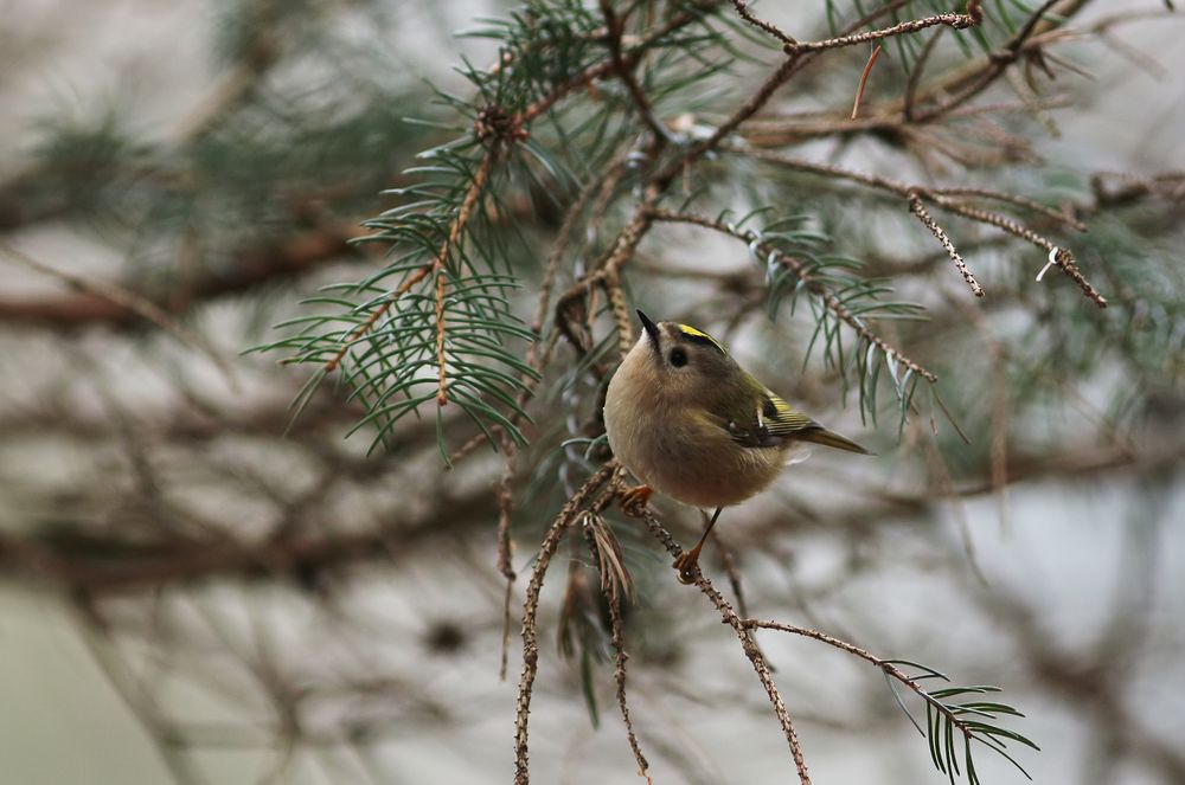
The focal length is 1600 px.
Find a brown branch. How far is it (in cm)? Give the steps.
Position in the image: (942, 205)
Endpoints: (725, 145), (1106, 301)
Size in pixels = sqrt((1106 - 725)**2 + (301 - 145)**2) = 412 px
Actual size ~ 11.2 cm
Distance = focal length * actual size / size in pixels = 1600 * 11.2 / 412 = 43.5 cm
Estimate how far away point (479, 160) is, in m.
0.471
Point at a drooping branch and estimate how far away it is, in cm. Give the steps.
Position in the image: (804, 276)
Endpoints: (652, 210), (936, 378)
Size in pixels = sqrt((936 - 652)**2 + (378 - 210)**2) = 330 px
Actual size ~ 9.3 cm
Distance = focal length * actual size / size in pixels = 1600 * 9.3 / 330 = 45.1 cm
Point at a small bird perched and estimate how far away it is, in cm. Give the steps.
Position in the image: (699, 425)
Endpoints: (619, 368), (775, 477)
Size in pixels = sqrt((775 - 619)**2 + (477 - 368)**2) = 190 px
Actual size ~ 6.0 cm
Distance = focal length * actual size / size in pixels = 1600 * 6.0 / 190 = 50.5 cm
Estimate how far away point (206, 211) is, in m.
0.703
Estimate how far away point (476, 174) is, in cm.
46.7
